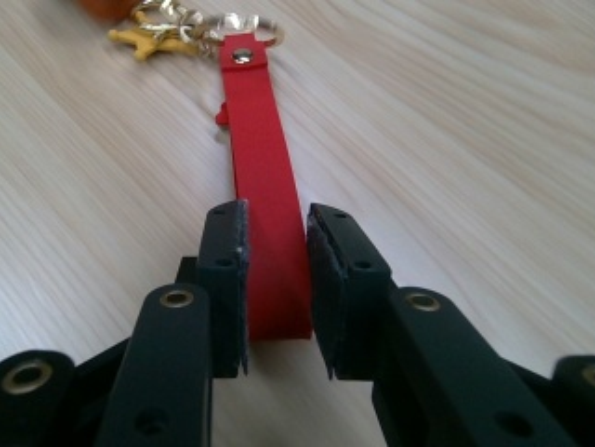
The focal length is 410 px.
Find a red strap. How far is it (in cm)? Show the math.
Location: (272, 215)
Edge pixels: (236, 191), (293, 182)
Span in pixels = sqrt((293 - 236)^2 + (191 - 182)^2) = 58 px
Physical span ≈ 1.5 cm
Distance from the camera = focal length * physical span / span in pixels = 410 * 1.5 / 58 = 10.6 cm
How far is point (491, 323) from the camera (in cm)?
11.5
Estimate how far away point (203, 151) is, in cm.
13.3
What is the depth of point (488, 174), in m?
0.135
